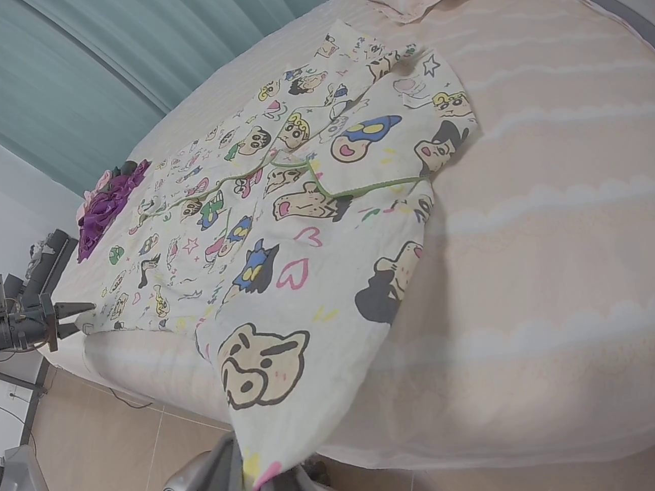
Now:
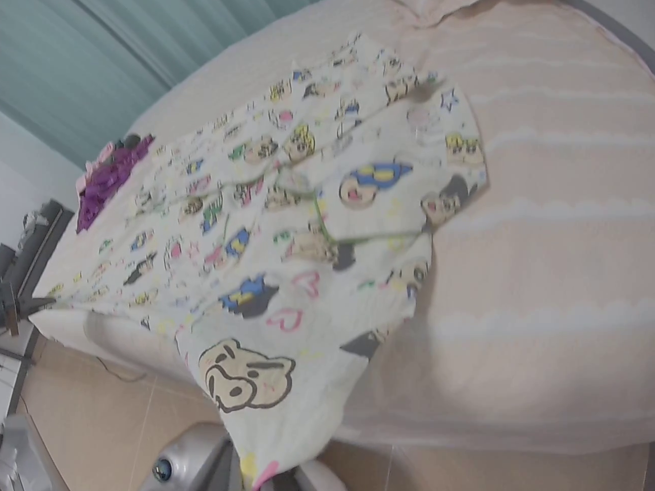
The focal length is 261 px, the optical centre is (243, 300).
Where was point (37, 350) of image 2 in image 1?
[47, 379]
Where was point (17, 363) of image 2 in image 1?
[28, 391]
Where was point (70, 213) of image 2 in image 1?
[74, 241]
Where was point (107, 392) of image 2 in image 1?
[117, 420]
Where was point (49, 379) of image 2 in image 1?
[60, 406]
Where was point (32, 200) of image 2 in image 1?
[37, 230]
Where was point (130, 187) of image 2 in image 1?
[129, 208]
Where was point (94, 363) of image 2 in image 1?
[103, 390]
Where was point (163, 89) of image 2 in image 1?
[159, 115]
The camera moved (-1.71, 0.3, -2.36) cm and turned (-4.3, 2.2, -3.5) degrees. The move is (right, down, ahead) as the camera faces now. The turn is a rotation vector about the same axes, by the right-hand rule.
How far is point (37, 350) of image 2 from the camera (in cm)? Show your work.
Same point in image 1: (47, 379)
Lens distortion: too large to triangulate
Estimated depth ≈ 222.6 cm
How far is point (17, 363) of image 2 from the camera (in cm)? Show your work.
Same point in image 1: (28, 391)
Lens distortion: too large to triangulate
Estimated depth ≈ 207.3 cm
